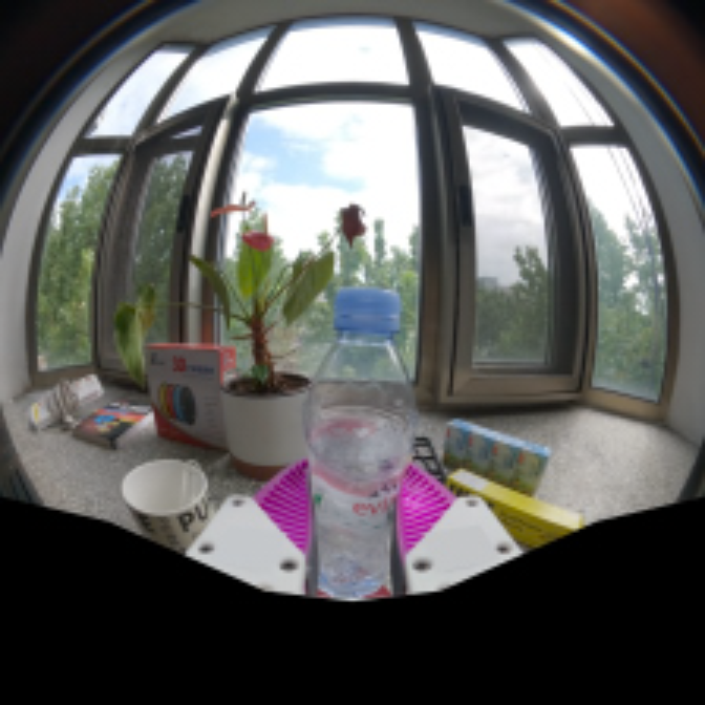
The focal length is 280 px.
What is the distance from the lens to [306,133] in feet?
2.334

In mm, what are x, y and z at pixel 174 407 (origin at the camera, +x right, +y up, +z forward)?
(-378, -119, 486)

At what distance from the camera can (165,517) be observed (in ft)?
0.457

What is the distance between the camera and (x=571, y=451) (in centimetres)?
45.5

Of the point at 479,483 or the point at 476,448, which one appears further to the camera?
the point at 476,448

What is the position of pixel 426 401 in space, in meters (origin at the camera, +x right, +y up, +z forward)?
(0.223, -0.151, 0.809)

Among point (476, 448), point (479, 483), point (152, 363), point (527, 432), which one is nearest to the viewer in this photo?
point (479, 483)

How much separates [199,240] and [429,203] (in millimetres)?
722

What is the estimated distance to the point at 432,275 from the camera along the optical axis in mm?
760

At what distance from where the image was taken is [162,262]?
764 mm

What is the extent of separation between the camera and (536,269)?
75.5 cm

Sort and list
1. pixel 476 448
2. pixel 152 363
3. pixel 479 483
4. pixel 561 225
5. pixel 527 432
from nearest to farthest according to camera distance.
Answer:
pixel 479 483 → pixel 476 448 → pixel 152 363 → pixel 527 432 → pixel 561 225

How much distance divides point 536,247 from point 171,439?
1.210 m

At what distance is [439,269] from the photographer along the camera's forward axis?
0.750m

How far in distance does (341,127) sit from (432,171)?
1.161ft

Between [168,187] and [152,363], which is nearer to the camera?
[152,363]

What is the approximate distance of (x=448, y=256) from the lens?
0.675 metres

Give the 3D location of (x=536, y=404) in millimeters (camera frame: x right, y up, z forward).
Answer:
(658, -189, 813)

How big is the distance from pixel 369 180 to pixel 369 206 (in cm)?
9.2

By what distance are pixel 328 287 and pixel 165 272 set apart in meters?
0.594

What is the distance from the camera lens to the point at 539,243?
0.739 metres

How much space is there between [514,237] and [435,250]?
0.300 m

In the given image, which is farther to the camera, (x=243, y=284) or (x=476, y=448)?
(x=243, y=284)
